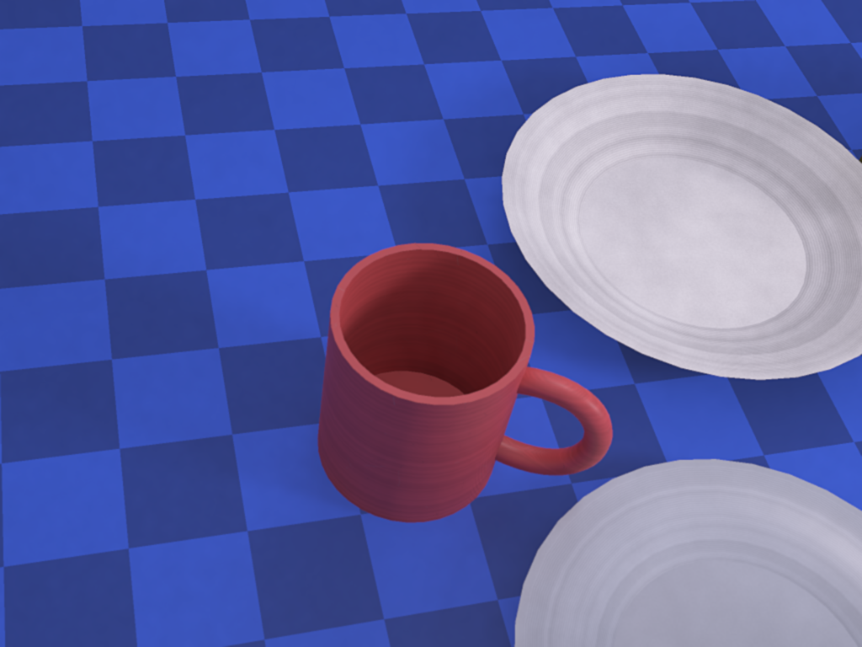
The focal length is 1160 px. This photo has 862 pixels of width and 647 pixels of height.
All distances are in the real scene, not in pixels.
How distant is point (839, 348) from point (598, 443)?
0.469 feet

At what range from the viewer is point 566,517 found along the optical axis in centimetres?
42.2

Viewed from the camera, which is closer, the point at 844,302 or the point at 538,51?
the point at 844,302

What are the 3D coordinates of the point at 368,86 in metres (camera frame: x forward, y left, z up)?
(0.581, 0.031, 0.119)

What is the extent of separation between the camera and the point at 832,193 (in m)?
0.56

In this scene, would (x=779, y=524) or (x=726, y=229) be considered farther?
(x=726, y=229)

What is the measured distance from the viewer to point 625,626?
16.20 inches

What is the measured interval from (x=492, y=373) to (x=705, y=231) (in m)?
0.16

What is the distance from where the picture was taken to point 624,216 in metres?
0.54

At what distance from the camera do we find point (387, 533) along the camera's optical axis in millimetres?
426

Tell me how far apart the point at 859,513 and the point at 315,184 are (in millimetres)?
272

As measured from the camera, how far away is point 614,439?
46.6 cm

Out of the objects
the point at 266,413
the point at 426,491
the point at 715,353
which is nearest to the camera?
the point at 426,491

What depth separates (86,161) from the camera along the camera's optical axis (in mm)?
523

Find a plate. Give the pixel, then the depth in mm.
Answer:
(694, 224), 544 mm

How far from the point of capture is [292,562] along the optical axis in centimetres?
41.4

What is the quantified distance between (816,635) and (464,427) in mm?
155

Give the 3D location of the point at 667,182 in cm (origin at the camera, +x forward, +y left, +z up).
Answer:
(55.9, -11.5, 6.8)
